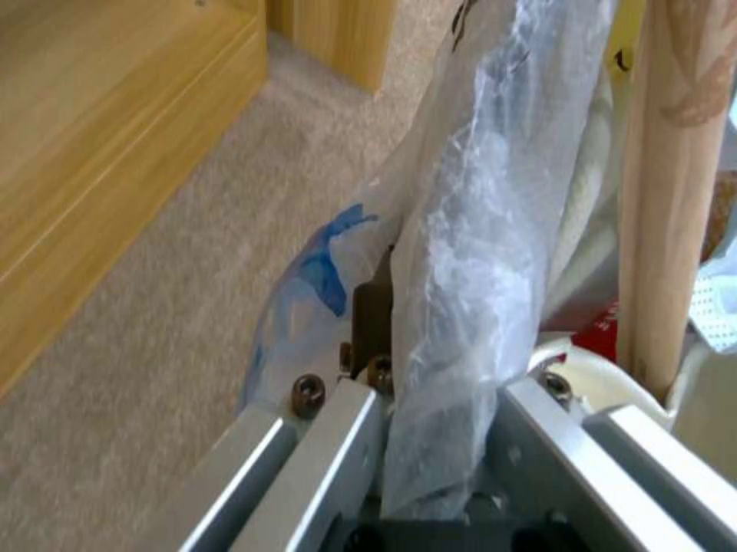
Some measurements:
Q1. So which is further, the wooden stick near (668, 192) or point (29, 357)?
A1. Point (29, 357).

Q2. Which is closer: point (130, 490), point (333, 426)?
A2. Point (333, 426).

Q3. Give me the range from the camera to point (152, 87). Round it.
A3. Around 42 cm.

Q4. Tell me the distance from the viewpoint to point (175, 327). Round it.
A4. Around 41 cm.

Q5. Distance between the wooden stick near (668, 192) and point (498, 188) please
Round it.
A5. Around 5 cm.

